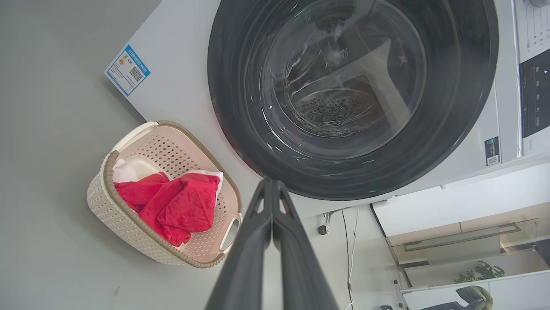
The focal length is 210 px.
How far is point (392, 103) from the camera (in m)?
0.38
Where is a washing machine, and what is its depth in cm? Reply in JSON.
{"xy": [367, 100], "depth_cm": 40.0}
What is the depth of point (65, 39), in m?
0.44
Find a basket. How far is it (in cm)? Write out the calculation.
Position in the image: (159, 142)
Opposite edges: (133, 245), (209, 153)
Size in the image = √((209 − 133)² + (245 − 153)²) = 119 px
Actual size ≈ 23.8 cm
Depth = focal length × actual size / size in the image = 210 × 23.8 / 119 = 42.0 cm
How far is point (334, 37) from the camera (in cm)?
35.9
